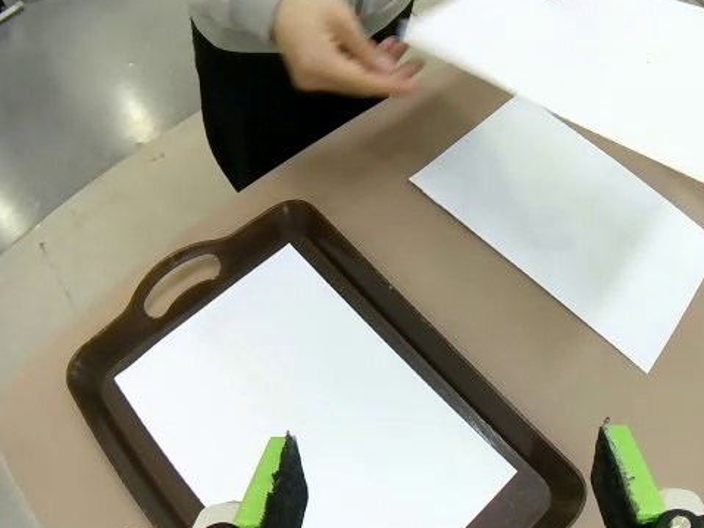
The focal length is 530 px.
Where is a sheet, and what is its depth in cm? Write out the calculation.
Pixel: (550, 202)
Edge pixels: (468, 134), (686, 310)
Size in pixels = sqrt((686 - 468)^2 + (310 - 134)^2) = 280 px
True size: about 31.4 cm
Depth = focal length * true size / size in pixels = 530 * 31.4 / 280 = 59.4 cm
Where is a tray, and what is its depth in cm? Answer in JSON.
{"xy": [538, 503], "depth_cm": 41.4}
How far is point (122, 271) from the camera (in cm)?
139.4
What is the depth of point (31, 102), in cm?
167.1
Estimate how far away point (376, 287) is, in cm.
47.1
